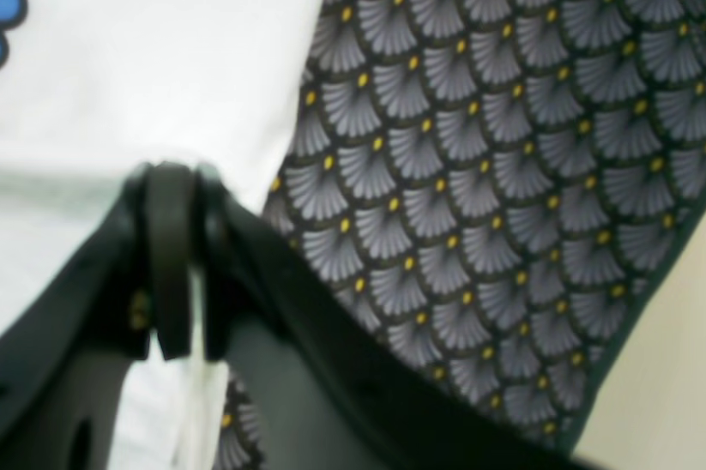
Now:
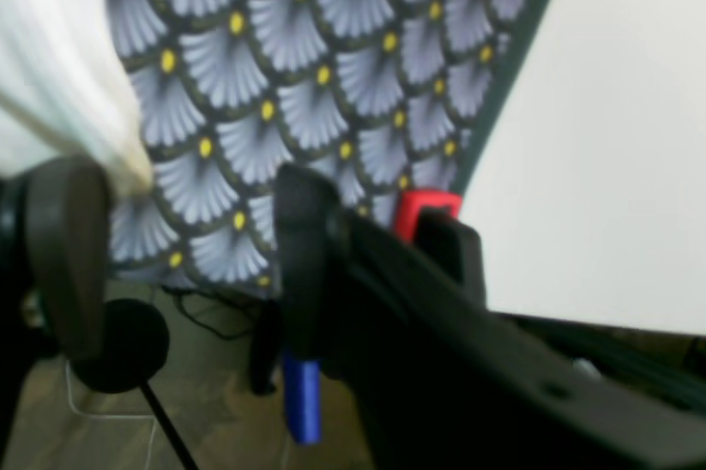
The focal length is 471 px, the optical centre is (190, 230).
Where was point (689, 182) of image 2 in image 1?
out of view
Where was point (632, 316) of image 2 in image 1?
out of view
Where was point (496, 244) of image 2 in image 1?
out of view
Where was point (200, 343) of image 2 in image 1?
out of view
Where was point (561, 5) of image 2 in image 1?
out of view
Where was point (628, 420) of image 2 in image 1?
on the gripper
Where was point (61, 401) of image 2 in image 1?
out of view
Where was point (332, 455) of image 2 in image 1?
out of view
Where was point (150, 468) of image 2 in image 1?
out of view
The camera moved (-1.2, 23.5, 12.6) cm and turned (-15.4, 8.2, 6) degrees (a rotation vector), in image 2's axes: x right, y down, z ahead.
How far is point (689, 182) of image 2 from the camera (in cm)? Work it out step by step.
In image 1: out of view, so can't triangulate
Depth ≈ 30.5 cm
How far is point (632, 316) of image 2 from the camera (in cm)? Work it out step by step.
In image 1: out of view, so can't triangulate
Depth ≈ 32.9 cm
